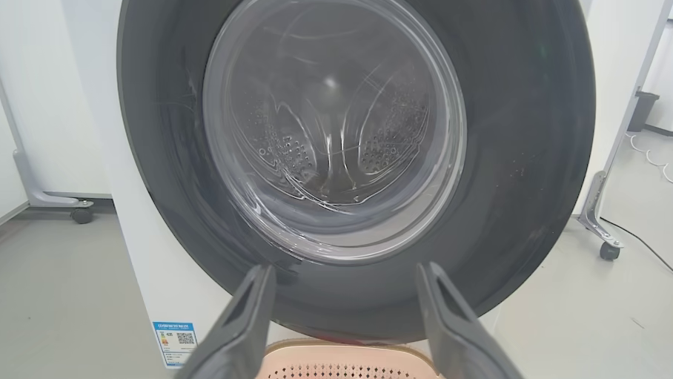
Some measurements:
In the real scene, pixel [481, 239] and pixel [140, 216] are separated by 372 mm, point to point.
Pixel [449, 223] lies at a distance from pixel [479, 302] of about 75 mm.
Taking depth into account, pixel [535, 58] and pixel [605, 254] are 914 mm apart.
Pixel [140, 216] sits 423 mm from the camera.
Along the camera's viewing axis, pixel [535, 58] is 254 mm out.
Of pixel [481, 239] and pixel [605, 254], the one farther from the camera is pixel [605, 254].
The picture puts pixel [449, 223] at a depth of 314 mm.
